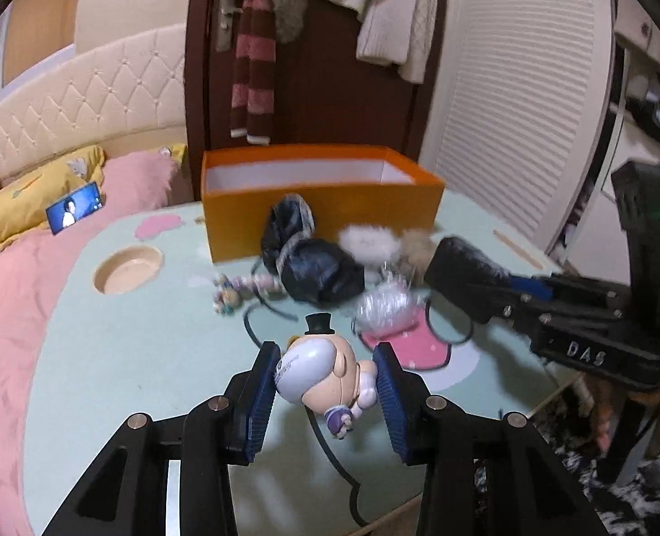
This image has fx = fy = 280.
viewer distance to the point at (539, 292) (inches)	5.9
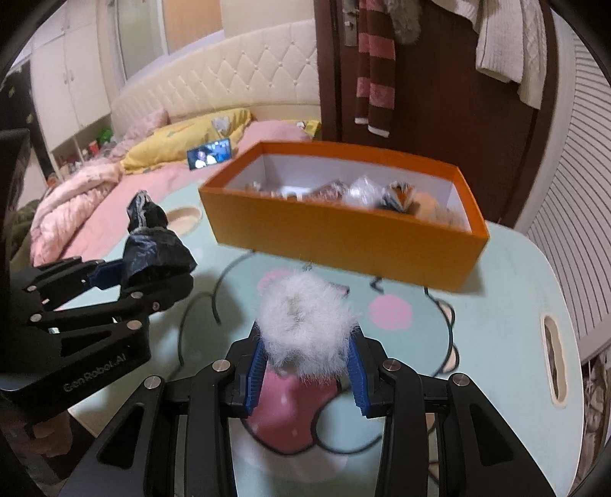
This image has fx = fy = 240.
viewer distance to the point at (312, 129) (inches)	29.6
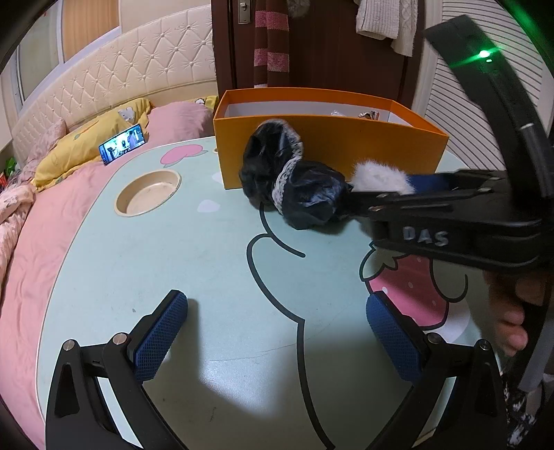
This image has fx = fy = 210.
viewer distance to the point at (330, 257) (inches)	5.3
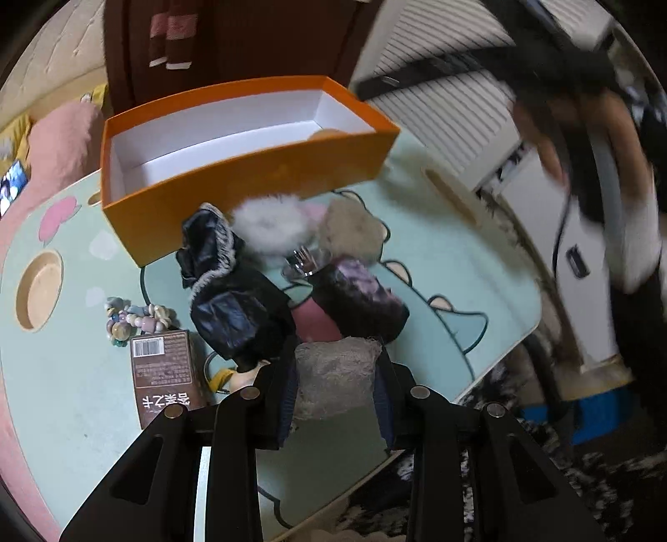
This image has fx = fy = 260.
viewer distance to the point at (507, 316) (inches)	8.8
